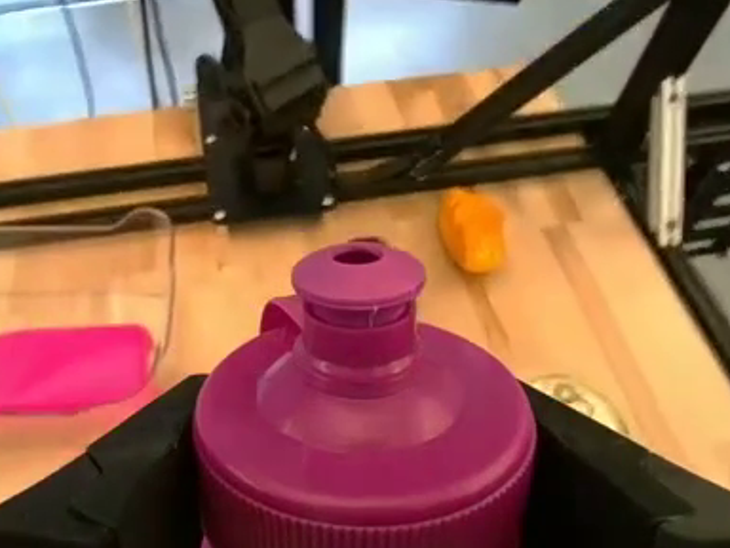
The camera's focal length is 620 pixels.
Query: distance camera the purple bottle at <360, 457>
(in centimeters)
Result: 9.1 centimeters from the camera.
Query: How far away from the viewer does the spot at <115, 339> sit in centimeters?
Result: Around 46.9 centimeters.
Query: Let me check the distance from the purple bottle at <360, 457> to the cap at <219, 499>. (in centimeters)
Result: That's roughly 2.1 centimeters.
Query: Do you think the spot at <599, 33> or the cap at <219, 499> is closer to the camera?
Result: The cap at <219, 499> is closer.
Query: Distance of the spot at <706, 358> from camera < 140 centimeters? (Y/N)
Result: Y
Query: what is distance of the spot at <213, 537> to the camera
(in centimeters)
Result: The depth is 8.8 centimeters.
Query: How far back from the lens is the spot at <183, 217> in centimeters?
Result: Estimated at 63.5 centimeters.
